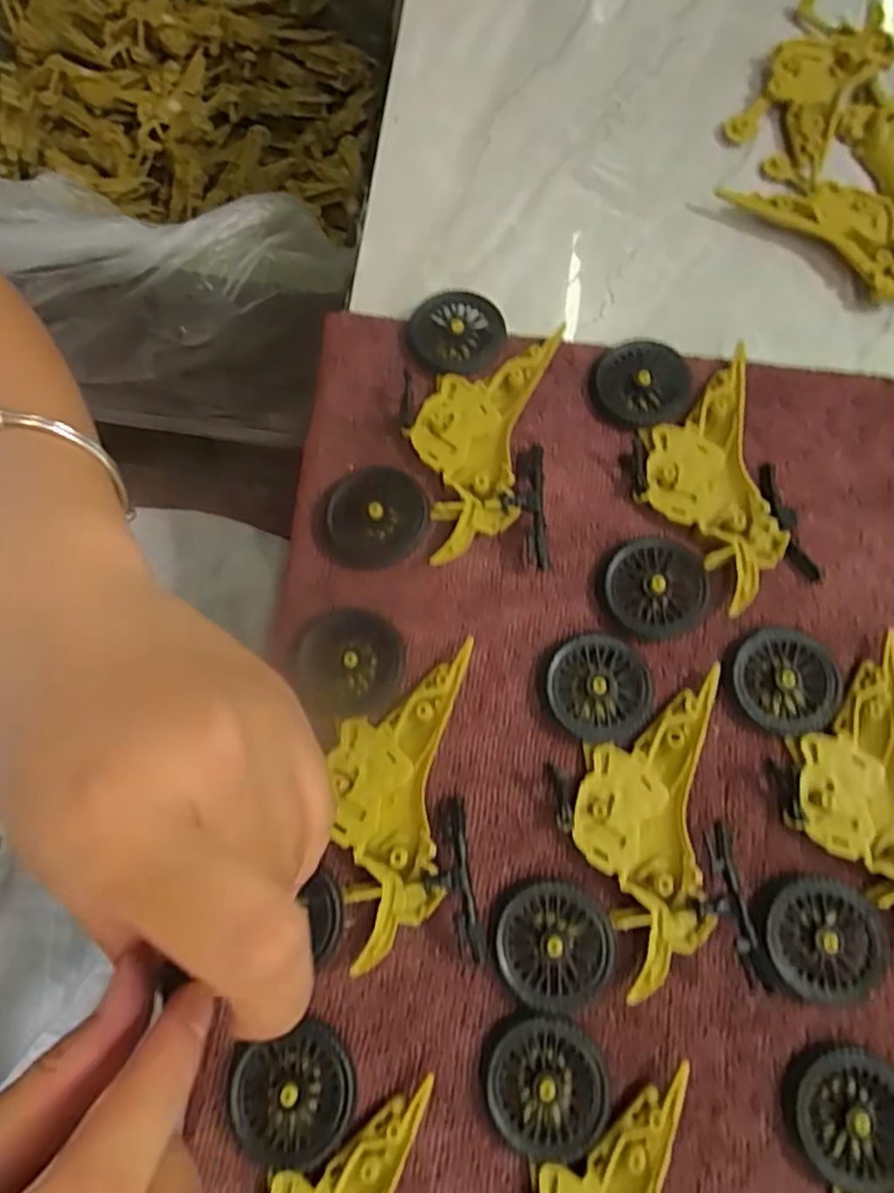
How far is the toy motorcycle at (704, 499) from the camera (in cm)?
25.3
